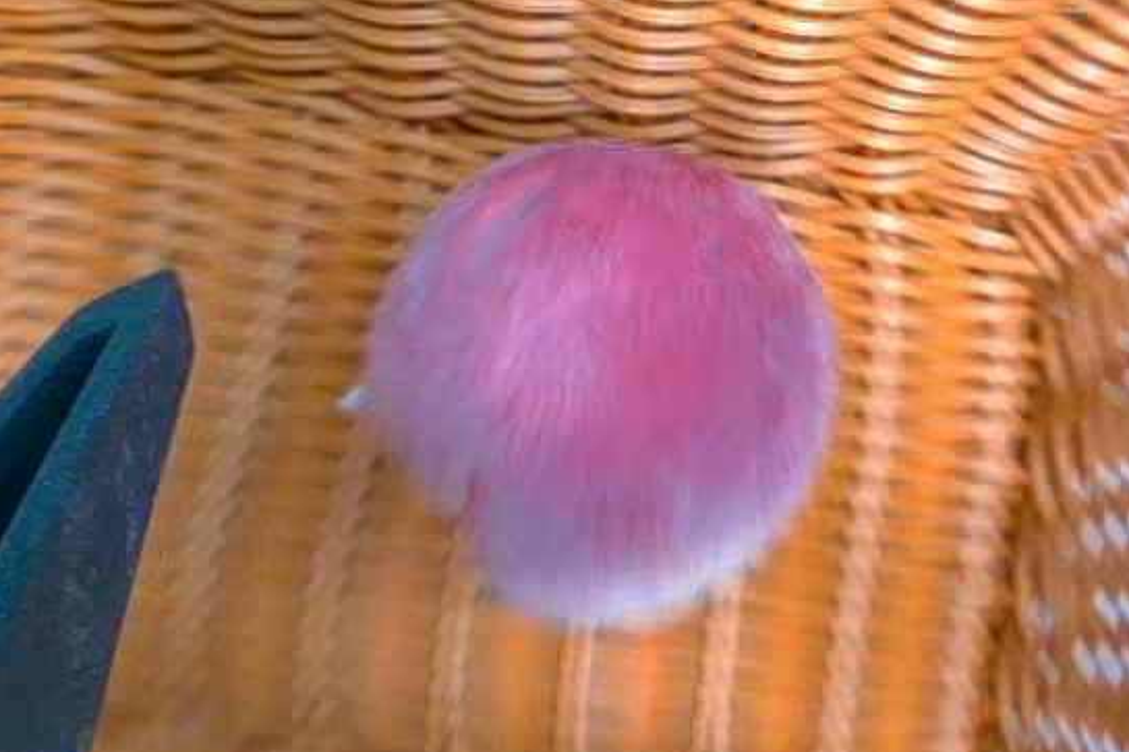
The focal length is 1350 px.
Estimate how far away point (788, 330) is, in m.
0.200
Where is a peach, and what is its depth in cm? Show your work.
Pixel: (603, 380)
Opposite edges: (464, 183), (757, 559)
Size in pixels = sqrt((757 - 464)**2 + (559 - 183)**2) = 477 px
True size ~ 7.1 cm
Distance = focal length * true size / size in pixels = 1350 * 7.1 / 477 = 20.1 cm
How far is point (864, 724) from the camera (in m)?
0.253
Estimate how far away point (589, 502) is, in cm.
19.1
